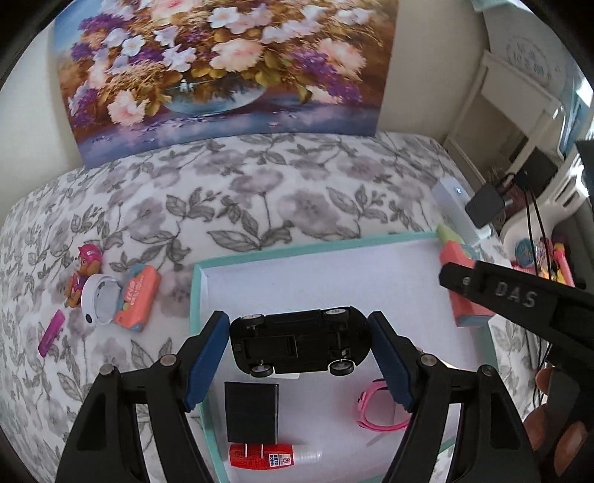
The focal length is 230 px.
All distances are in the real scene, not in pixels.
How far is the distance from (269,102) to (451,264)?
0.337 m

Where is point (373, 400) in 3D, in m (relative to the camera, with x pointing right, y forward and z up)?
(0.071, 0.171, -0.134)

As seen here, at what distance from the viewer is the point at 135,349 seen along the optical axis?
0.177m

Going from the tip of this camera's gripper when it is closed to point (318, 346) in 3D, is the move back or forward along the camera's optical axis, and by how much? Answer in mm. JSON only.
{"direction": "back", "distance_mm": 23}

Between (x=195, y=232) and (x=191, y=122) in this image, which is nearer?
(x=195, y=232)

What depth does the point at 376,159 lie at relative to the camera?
335 mm

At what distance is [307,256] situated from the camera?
225 mm

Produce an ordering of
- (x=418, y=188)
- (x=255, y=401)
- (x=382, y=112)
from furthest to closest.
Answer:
1. (x=382, y=112)
2. (x=418, y=188)
3. (x=255, y=401)

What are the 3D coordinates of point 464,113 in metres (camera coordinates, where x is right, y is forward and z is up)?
(0.412, 0.358, 0.346)

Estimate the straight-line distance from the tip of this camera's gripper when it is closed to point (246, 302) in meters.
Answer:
0.093

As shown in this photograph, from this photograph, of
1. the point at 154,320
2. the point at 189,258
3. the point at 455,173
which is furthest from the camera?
the point at 455,173

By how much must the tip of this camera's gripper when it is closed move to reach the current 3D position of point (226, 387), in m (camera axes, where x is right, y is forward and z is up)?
(-0.052, 0.016, -0.066)

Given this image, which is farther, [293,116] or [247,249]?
[293,116]

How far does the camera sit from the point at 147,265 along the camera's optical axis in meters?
0.201

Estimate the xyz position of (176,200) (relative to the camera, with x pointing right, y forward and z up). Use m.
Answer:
(-0.158, 0.267, 0.072)

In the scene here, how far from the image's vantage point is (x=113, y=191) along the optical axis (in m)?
0.274

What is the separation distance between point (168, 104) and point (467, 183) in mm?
568

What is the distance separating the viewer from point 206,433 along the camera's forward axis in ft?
0.422

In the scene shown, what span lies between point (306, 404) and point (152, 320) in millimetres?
170

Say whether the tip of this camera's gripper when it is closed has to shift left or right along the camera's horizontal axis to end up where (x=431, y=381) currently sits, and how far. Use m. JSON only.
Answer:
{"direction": "right", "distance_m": 0.045}

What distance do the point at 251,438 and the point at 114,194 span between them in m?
0.377

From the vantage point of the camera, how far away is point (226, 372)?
178 mm

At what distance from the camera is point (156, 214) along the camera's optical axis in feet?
0.835

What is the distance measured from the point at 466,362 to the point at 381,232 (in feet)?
0.635

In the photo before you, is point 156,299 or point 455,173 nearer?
point 156,299

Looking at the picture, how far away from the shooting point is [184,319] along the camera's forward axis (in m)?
0.199

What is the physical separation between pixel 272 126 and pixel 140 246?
10.86 inches
